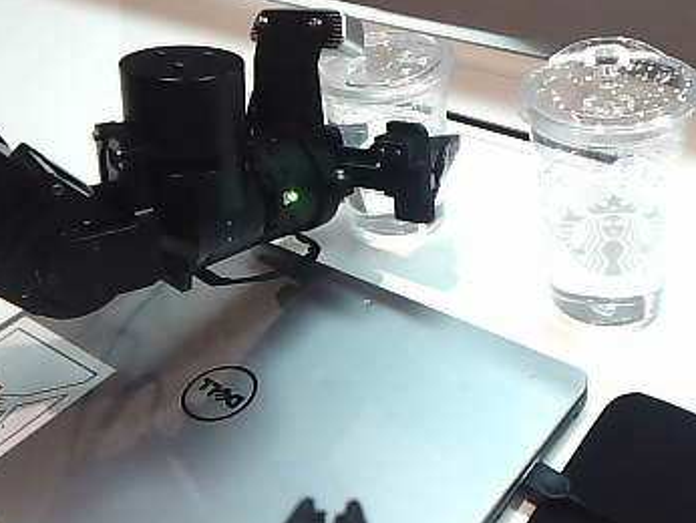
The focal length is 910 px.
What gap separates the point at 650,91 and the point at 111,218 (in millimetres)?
274

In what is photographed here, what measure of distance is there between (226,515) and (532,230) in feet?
0.949

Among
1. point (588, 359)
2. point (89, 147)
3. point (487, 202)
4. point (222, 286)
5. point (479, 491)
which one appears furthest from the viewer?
point (89, 147)

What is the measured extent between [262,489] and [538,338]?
183mm

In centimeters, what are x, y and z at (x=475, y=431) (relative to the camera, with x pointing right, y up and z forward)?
(6.3, -8.3, 45.4)

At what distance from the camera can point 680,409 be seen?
467 mm

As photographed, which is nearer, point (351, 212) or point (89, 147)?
point (351, 212)

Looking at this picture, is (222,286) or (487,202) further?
(487,202)

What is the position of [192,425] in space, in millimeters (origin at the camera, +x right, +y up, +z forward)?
(-79, -83, 487)

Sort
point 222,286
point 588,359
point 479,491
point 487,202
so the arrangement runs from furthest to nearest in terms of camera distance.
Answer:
1. point 487,202
2. point 222,286
3. point 588,359
4. point 479,491

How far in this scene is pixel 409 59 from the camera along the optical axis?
0.573 meters

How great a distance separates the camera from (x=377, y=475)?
17.43 inches

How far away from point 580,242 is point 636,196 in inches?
1.71

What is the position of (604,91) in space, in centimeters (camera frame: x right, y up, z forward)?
(13.1, 8.6, 45.4)

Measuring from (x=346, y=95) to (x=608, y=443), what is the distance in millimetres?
251

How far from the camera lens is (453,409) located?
46.9 centimetres

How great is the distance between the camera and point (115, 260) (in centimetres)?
45.3

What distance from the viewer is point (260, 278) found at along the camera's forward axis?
0.581 metres

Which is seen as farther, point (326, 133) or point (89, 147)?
point (89, 147)

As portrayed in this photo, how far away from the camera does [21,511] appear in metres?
0.460

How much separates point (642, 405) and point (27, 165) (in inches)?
12.76

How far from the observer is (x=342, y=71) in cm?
56.6

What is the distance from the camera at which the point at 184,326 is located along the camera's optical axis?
0.553m
